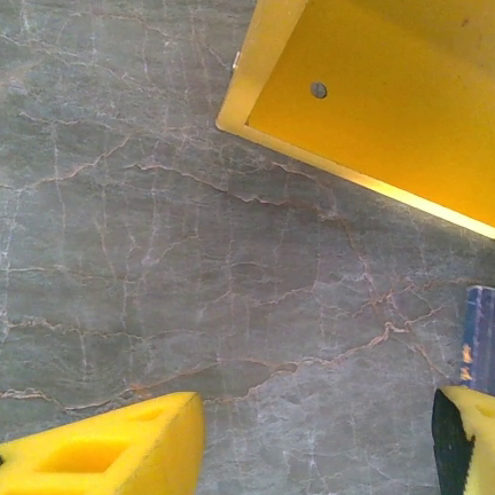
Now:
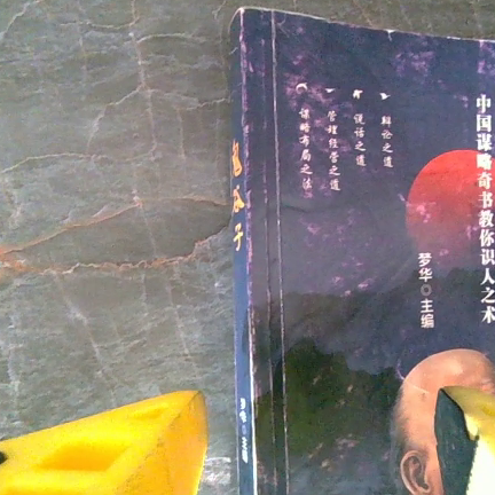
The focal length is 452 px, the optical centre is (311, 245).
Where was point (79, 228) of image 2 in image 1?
[184, 376]
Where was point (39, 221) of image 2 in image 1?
[162, 370]
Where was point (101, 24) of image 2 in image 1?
[211, 256]
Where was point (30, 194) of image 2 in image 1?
[159, 353]
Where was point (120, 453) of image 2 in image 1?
on the gripper
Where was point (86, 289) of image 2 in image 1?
hidden
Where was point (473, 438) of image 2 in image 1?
on the gripper
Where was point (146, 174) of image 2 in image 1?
[225, 344]
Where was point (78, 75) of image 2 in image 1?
[195, 284]
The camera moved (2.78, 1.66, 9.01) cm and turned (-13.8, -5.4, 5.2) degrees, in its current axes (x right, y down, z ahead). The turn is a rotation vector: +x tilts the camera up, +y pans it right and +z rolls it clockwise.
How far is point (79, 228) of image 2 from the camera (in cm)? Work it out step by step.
In image 1: (184, 376)
Lens distortion: small
Without the rotation = (184, 376) rotated by (13.8, 5.4, -5.2) degrees = (240, 271)
Shift in x = 240 - 79 = 161 px
Pixels from centre = 240 - 311 = -71 px
Depth = (focal length · move right - pixels from centre · move ahead) / shift = (452 · 2.78 - (-71) · 9.01) / 161 = (1256.56 - (-639.71)) / 161 = 1896.27 / 161 = 11.8 cm
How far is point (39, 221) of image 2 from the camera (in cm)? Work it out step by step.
In image 1: (162, 370)
Lens distortion: small
Without the rotation = (162, 370) rotated by (13.8, 5.4, -5.2) degrees = (219, 267)
Shift in x = 219 - 39 = 180 px
Pixels from centre = 219 - 311 = -92 px
Depth = (focal length · move right - pixels from centre · move ahead) / shift = (452 · 2.78 - (-92) · 9.01) / 180 = (1256.56 - (-828.92)) / 180 = 2085.48 / 180 = 11.6 cm
